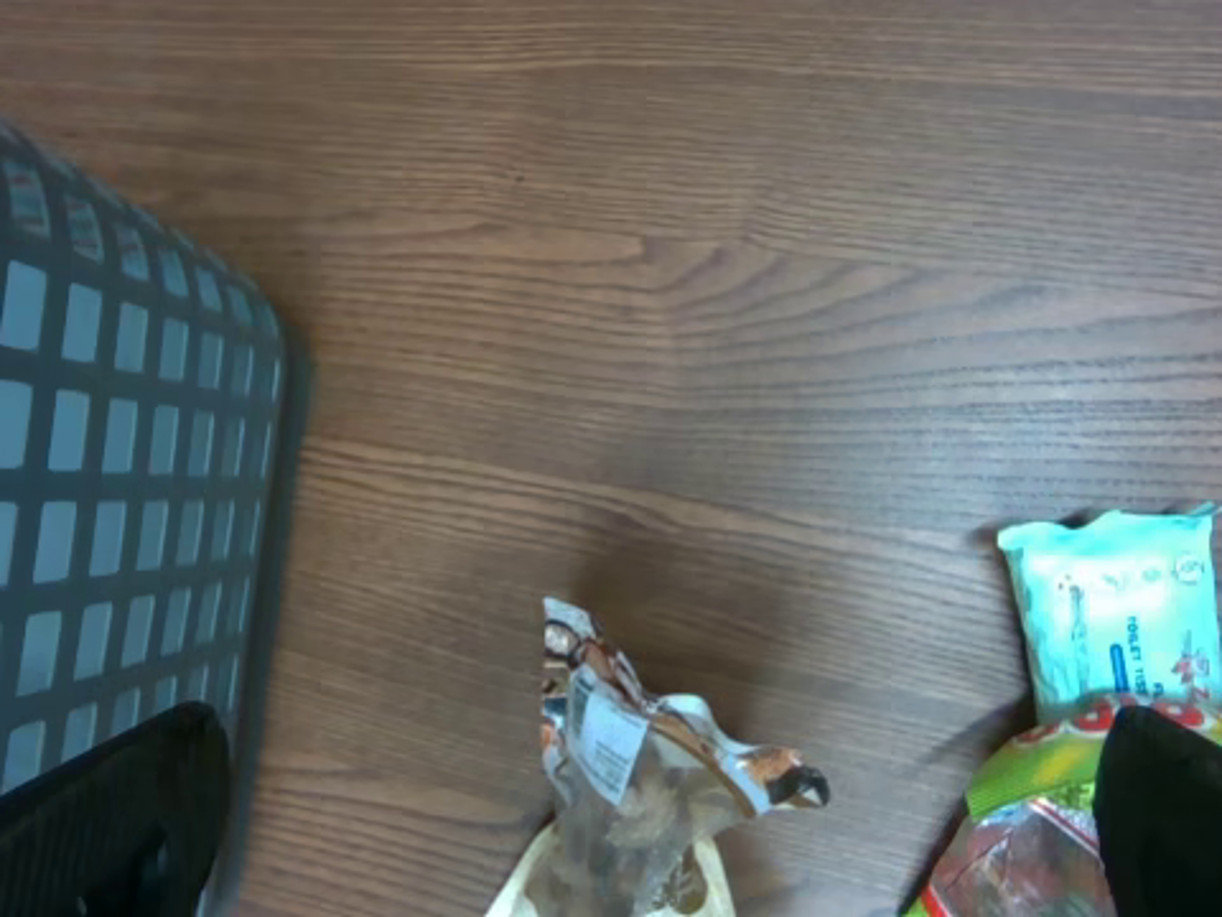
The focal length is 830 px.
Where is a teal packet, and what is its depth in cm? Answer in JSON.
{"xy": [1113, 576], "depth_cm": 32.4}
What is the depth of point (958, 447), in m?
0.371
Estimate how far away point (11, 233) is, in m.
0.230
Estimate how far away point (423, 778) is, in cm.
40.9
